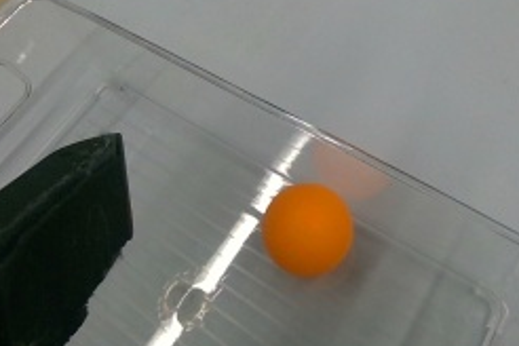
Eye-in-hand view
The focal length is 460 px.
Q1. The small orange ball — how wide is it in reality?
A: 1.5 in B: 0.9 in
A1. A

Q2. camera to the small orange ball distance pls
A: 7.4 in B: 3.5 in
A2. A

